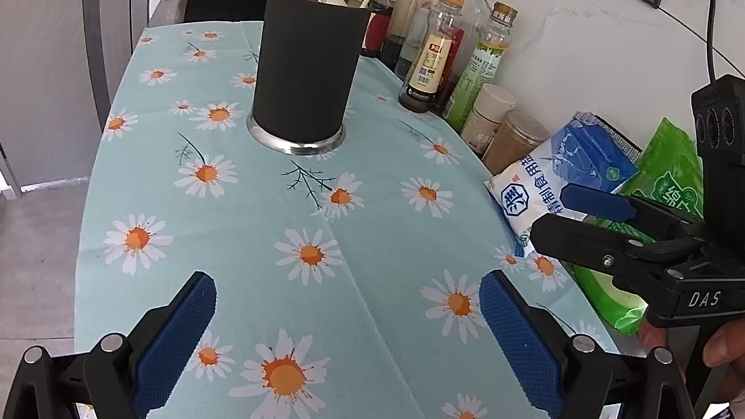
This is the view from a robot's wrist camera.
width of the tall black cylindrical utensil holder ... 100 millimeters
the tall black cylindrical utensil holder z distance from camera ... 298 millimeters
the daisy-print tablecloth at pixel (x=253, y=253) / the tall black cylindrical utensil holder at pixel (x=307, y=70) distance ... 174 millimeters
